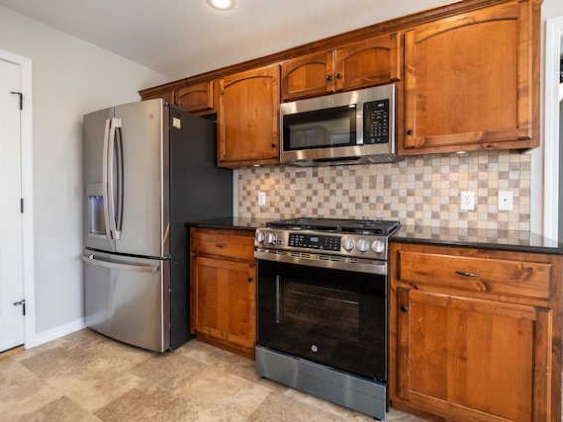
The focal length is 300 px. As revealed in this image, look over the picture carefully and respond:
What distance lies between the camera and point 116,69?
2836mm

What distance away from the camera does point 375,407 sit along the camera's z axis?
1.54 m

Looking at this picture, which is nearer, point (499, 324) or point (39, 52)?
point (499, 324)

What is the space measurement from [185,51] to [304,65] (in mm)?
1346

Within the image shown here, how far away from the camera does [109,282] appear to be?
2.34m

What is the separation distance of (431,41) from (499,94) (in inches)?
19.2

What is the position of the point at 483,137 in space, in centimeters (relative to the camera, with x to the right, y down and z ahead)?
(111, -40, 165)

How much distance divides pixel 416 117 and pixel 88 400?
2535 millimetres

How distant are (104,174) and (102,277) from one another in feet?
2.73

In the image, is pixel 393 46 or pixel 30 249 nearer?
pixel 393 46

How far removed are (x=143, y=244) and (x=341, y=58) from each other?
1917mm

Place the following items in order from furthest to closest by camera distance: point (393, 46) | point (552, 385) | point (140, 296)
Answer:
point (140, 296)
point (393, 46)
point (552, 385)

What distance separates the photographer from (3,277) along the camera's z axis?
2.14 meters

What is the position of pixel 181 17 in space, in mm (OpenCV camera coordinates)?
(-756, -1464, 2227)

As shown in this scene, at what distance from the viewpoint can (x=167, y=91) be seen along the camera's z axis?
2.85 metres

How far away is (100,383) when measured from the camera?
1835mm

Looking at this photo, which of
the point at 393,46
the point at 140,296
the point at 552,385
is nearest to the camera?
the point at 552,385

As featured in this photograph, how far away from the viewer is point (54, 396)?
1.71m

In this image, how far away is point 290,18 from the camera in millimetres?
2274

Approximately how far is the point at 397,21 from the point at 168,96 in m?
2.07

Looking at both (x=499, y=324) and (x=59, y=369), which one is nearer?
(x=499, y=324)

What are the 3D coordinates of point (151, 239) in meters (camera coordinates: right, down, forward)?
(-0.95, 0.21, 2.15)

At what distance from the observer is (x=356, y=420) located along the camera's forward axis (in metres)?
1.55
